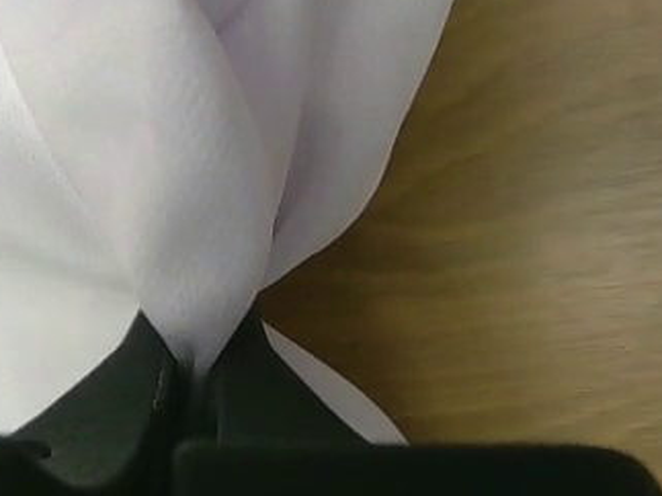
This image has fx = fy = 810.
(1) How far from the camera would you say the spot at (242, 23) is?
A) 7.9 cm B) 13.1 cm
Solution: B)
(2) How far from the camera would you say the spot at (525, 134) is?
A) 36.3 cm B) 16.6 cm C) 7.6 cm D) 79.6 cm
Solution: B)
(3) How far from the camera would you say the spot at (511, 185) is?
A) 17.0 cm B) 30.6 cm C) 9.5 cm
Solution: A)
(4) How far from the camera would you say the spot at (189, 146) is?
A) 11.9 cm B) 25.3 cm C) 53.9 cm D) 5.6 cm
Solution: A)
(5) How far from the camera would you say the spot at (386, 259) is?
A) 12.0 cm B) 27.2 cm C) 40.8 cm D) 18.1 cm
Solution: D)
